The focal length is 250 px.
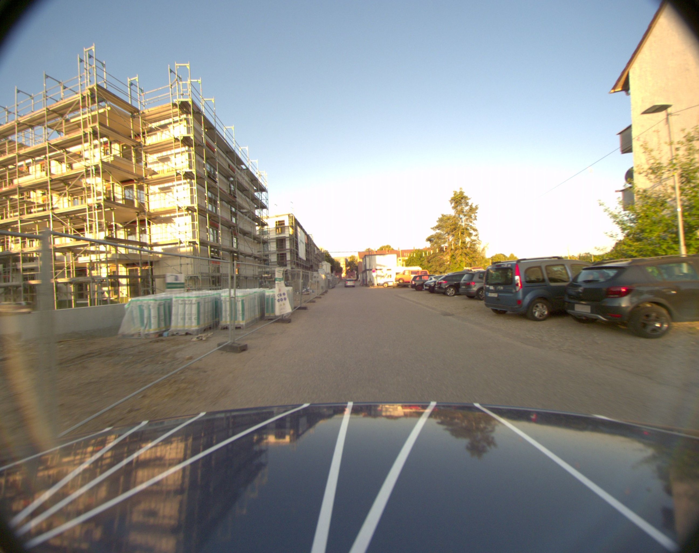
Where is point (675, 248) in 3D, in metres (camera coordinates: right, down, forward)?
(10.33, -0.99, 7.81)

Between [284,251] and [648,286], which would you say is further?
[284,251]

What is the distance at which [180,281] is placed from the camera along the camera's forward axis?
1577 centimetres

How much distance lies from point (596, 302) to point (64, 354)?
12.6m

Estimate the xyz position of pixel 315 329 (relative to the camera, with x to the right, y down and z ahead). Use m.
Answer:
(-1.19, 1.66, 8.18)

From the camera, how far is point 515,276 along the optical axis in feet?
23.5

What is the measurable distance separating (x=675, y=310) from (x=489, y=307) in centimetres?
379

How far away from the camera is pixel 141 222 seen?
16462mm

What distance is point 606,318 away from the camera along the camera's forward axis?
17.1 ft

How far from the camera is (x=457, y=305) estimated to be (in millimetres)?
12185

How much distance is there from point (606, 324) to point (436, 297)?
1116 centimetres

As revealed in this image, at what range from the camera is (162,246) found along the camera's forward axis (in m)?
15.2

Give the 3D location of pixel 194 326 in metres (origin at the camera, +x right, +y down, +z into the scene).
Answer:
(-4.46, 1.33, 6.99)

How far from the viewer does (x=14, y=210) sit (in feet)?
60.8

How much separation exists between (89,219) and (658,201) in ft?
91.1

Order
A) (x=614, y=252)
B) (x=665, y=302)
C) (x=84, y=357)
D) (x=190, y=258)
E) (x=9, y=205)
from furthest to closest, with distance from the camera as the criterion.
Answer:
(x=9, y=205) → (x=190, y=258) → (x=614, y=252) → (x=84, y=357) → (x=665, y=302)

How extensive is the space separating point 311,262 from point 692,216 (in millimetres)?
57587

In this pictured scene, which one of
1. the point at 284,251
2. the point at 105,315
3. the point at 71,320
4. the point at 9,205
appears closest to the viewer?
the point at 71,320

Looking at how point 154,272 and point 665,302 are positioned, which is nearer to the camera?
point 665,302

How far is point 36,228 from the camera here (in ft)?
55.9

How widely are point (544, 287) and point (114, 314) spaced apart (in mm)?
13618

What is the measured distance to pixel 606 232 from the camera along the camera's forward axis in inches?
372

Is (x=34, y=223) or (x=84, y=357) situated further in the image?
(x=34, y=223)
